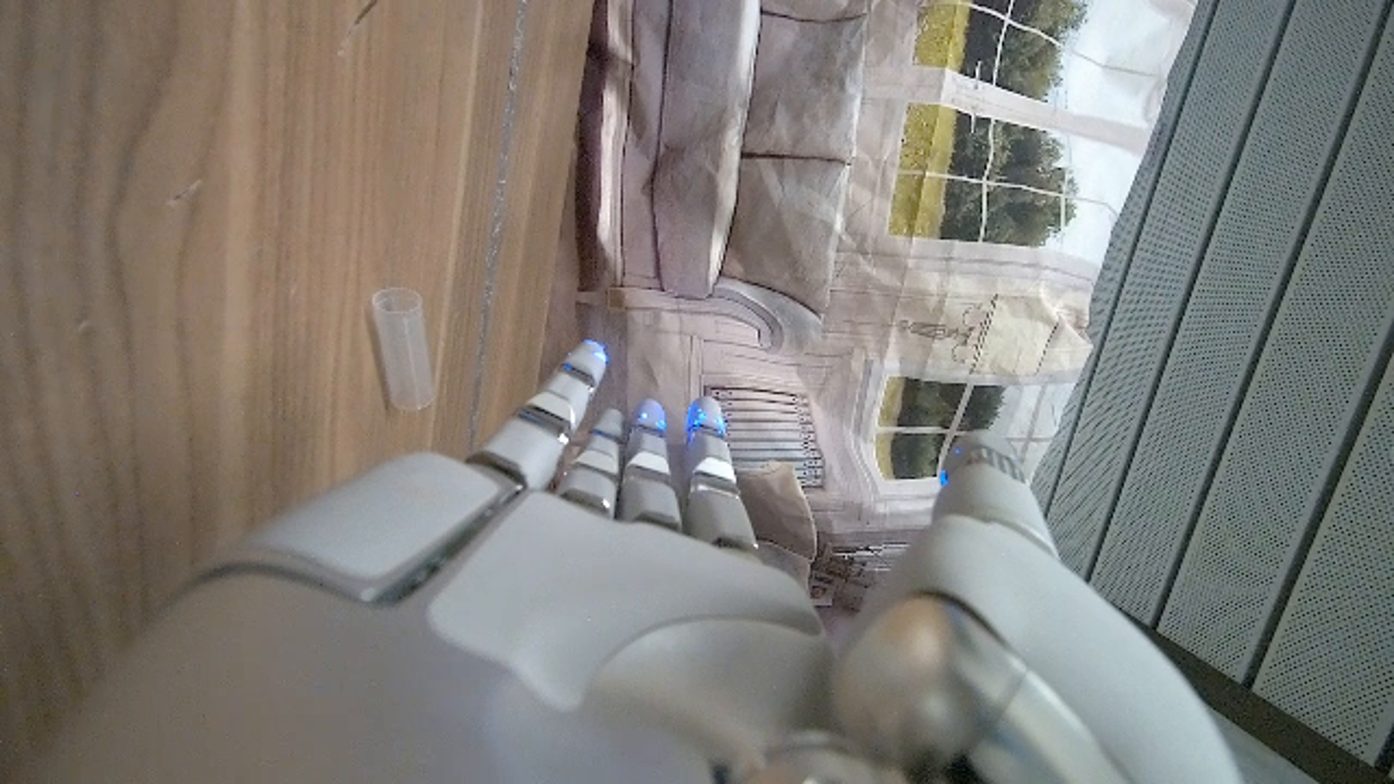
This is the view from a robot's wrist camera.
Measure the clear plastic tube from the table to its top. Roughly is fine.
19 millimeters
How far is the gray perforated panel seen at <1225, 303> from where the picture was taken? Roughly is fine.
1220 millimeters
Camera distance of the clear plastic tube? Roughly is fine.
249 millimeters
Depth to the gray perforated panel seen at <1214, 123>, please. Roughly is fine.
1306 millimeters
